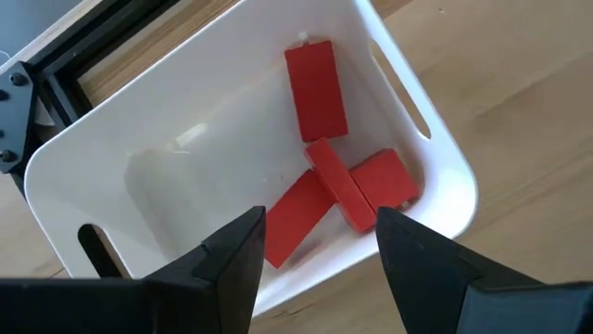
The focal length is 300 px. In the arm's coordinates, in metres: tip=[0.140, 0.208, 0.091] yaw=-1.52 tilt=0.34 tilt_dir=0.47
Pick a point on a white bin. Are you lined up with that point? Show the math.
White bin: pixel (182, 153)
Where the gripper would land: (333, 195)
Gap right in the image ≈ -0.114 m
Gap up in the image ≈ 0.027 m
Image right, in the arm's axes = (cos(yaw), sin(yaw)) = (cos(-1.52), sin(-1.52)) = (0.051, -0.999)
Image up, in the arm's axes = (-sin(yaw), cos(yaw)) = (0.999, 0.051)
Move = gap right × image right + gap up × image up = -0.114 × (0.051, -0.999) + 0.027 × (0.999, 0.051) = (0.021, 0.115) m
Goal = tip + move = (0.140, 0.208) + (0.021, 0.115) = (0.161, 0.323) m
Distance to move = √(0.021² + 0.115²) = 0.117 m
Lined up (within 0.02 m)? 0.117 ≥ 0.02, so no
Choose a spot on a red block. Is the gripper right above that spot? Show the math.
Red block: pixel (309, 58)
Where the gripper would land: (333, 195)
Gap right in the image ≈ -0.015 m
Gap up in the image ≈ 0.087 m
Image right, in the arm's axes = (cos(yaw), sin(yaw)) = (cos(-1.52), sin(-1.52)) = (0.051, -0.999)
Image up, in the arm's axes = (-sin(yaw), cos(yaw)) = (0.999, 0.051)
Move = gap right × image right + gap up × image up = -0.015 × (0.051, -0.999) + 0.087 × (0.999, 0.051) = (0.086, 0.019) m
Goal = tip + move = (0.140, 0.208) + (0.086, 0.019) = (0.226, 0.227) m
Distance to move = √(0.086² + 0.019²) = 0.088 m
Lined up (within 0.02 m)? 0.088 ≥ 0.02, so no
